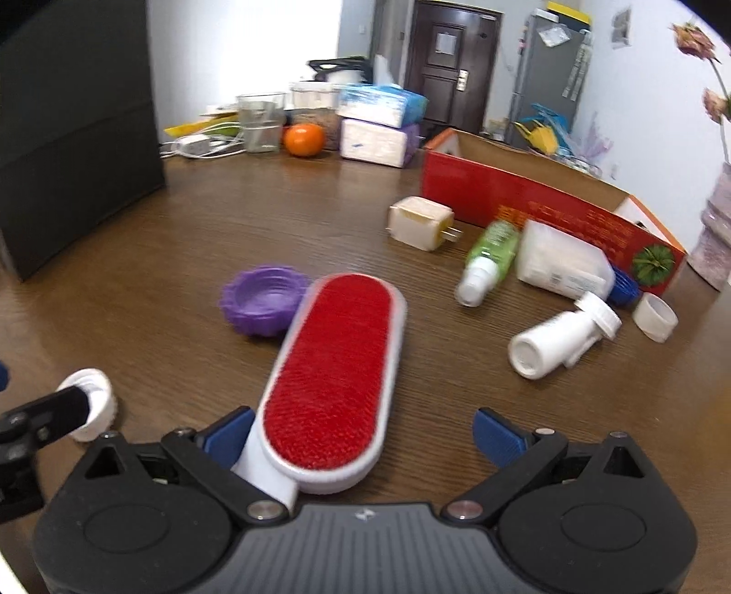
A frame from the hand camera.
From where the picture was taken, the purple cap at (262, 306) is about 0.20 meters away.
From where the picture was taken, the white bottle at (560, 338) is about 0.18 meters away.
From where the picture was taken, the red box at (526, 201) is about 0.30 meters away.
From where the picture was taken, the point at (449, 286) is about 0.26 meters away.
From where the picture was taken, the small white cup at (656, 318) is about 0.23 meters away.
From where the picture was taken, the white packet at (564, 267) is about 0.24 meters away.
